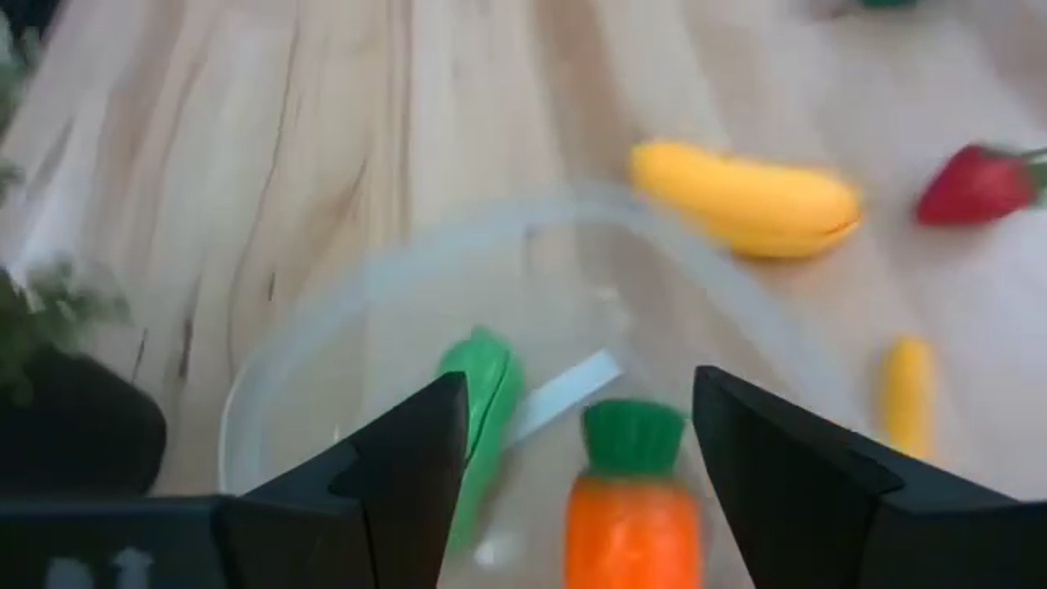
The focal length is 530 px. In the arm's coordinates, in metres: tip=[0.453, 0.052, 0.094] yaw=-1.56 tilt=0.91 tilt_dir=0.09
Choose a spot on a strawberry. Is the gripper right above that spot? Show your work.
Strawberry: at (990, 180)
Spot straight below the gripper: (584, 470)
Offset right in the picture: about 0.165 m
Offset up in the picture: about 0.107 m
Picture right, in the arm's axes = (cos(yaw), sin(yaw)) = (cos(-1.56), sin(-1.56)) = (0.011, -1.000)
Picture up, in the arm's axes = (-sin(yaw), cos(yaw)) = (1.000, 0.011)
Move = offset right * picture right + offset up * picture up = 0.165 * (0.011, -1.000) + 0.107 * (1.000, 0.011) = (0.109, -0.164) m
Goal = tip + move = (0.453, 0.052) + (0.109, -0.164) = (0.562, -0.112) m
Distance to move = sqrt(0.109^2 + (-0.164)^2) = 0.197 m
Lined up (within 0.02 m)? 0.197 >= 0.02, so no
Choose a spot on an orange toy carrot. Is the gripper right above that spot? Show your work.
Orange toy carrot: at (633, 540)
Spot straight below the gripper: (584, 470)
Offset right in the picture: about 0.013 m
Offset up in the picture: about -0.021 m
Picture right, in the arm's axes = (cos(yaw), sin(yaw)) = (cos(-1.56), sin(-1.56)) = (0.011, -1.000)
Picture up, in the arm's axes = (-sin(yaw), cos(yaw)) = (1.000, 0.011)
Move = offset right * picture right + offset up * picture up = 0.013 * (0.011, -1.000) + (-0.021) * (1.000, 0.011) = (-0.021, -0.013) m
Goal = tip + move = (0.453, 0.052) + (-0.021, -0.013) = (0.432, 0.039) m
Distance to move = sqrt((-0.021)^2 + (-0.013)^2) = 0.025 m
Lined up (within 0.02 m)? 0.025 >= 0.02, so no
